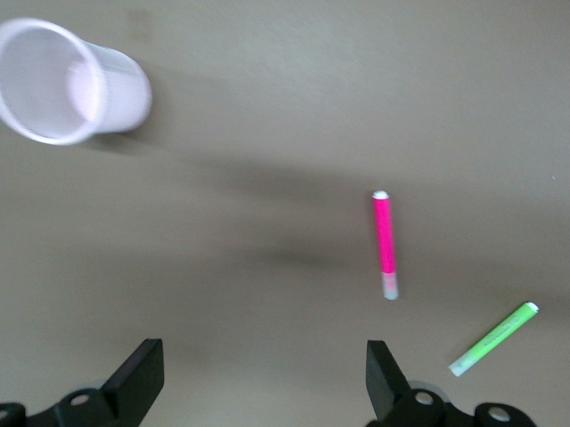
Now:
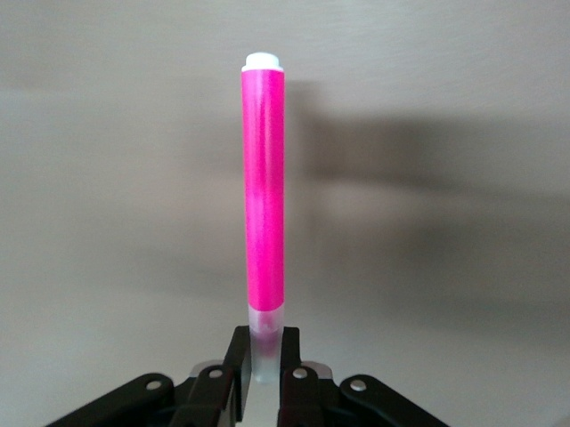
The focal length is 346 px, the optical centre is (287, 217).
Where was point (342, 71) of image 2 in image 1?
[374, 183]
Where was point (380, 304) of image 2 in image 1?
[376, 289]
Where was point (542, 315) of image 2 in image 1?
[446, 295]
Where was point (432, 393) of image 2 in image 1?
[395, 338]
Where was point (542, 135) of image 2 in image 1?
[448, 217]
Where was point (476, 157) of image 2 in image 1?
[424, 223]
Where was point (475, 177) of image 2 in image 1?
[423, 232]
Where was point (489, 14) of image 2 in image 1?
[432, 171]
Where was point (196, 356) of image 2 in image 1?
[269, 320]
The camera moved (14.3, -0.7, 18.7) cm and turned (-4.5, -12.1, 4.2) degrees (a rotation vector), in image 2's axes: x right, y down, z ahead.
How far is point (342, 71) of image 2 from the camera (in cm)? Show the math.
Same point in image 1: (374, 183)
Lens distortion: small
With the camera's turn undone = (374, 183) rotated by (4.5, 12.1, -4.2) degrees = (455, 142)
Shift in x = 455 - 342 = 113 px
Pixels from centre = 455 - 287 = 168 px
Depth = (focal length * move right - pixels from centre * move ahead) / shift = (346 * 14.3 - 168 * 18.7) / 113 = (4947.8 - 3141.6) / 113 = 1806.2 / 113 = 16.0 cm
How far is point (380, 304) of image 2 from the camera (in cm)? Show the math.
Same point in image 1: (376, 289)
Lens distortion: small
With the camera's turn undone = (376, 289) rotated by (4.5, 12.1, -4.2) degrees = (462, 256)
Shift in x = 462 - 380 = 82 px
Pixels from centre = 462 - 287 = 175 px
Depth = (focal length * move right - pixels from centre * move ahead) / shift = (346 * 14.3 - 175 * 18.7) / 82 = (4947.8 - 3272.5) / 82 = 1675.3 / 82 = 20.4 cm
